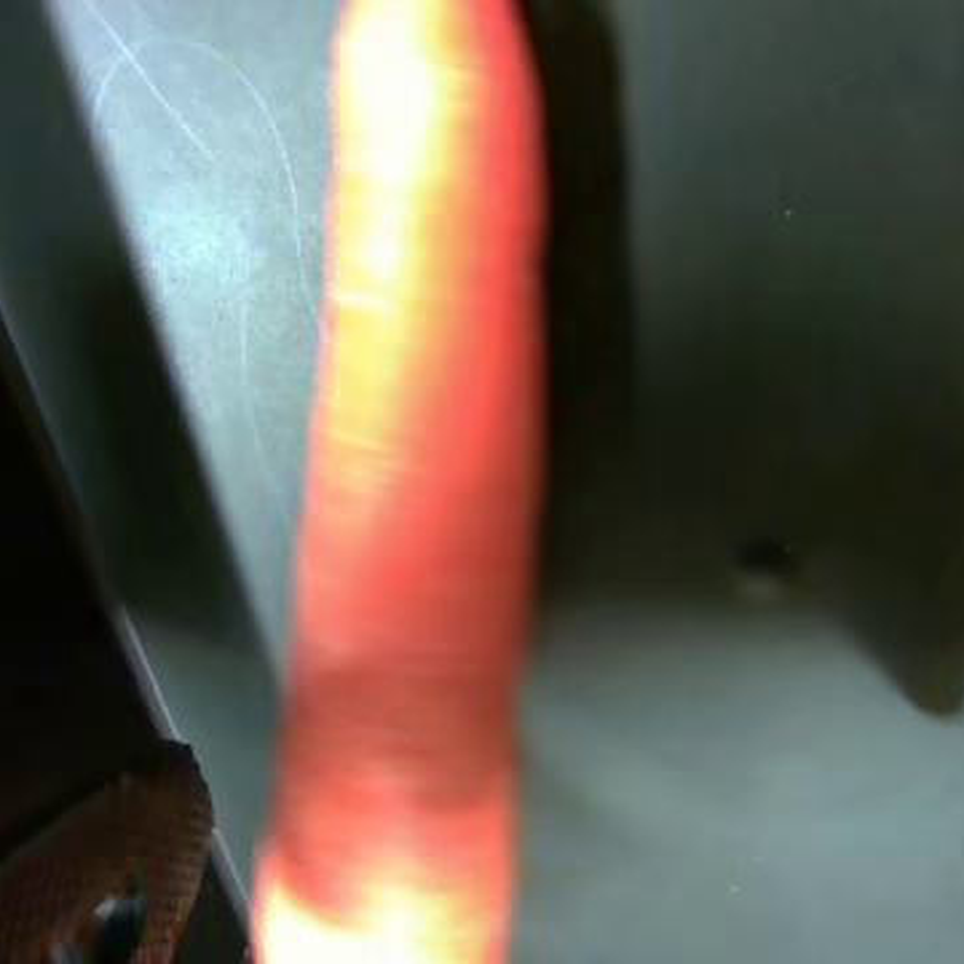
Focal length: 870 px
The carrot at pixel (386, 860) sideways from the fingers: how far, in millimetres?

left: 21mm

